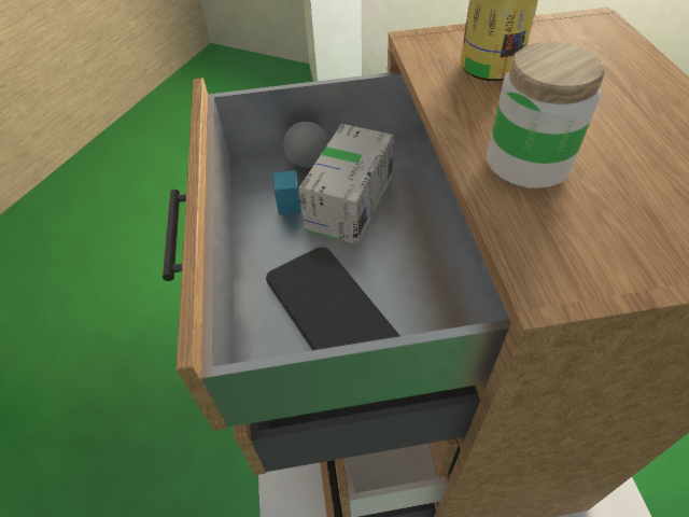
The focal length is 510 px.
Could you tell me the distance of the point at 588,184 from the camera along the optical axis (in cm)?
43.2

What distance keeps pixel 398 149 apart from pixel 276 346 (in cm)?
32.7

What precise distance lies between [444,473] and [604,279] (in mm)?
387

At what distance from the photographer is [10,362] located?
2.121 meters

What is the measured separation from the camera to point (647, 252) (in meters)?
0.382

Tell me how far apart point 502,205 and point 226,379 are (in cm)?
26.0

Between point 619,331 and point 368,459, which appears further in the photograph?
point 368,459

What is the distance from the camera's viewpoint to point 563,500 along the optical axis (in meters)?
0.783

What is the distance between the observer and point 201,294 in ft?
1.366

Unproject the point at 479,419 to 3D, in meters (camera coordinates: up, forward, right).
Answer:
(-0.151, 0.475, 0.127)

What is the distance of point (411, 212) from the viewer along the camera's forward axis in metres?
0.598

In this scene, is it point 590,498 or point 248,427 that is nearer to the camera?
point 248,427

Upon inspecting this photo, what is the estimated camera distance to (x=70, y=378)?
2.063 metres

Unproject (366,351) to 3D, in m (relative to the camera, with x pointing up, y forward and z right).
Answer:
(-0.070, 0.381, 0.017)

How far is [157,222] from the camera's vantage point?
2.619 meters

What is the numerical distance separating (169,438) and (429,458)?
4.554 feet
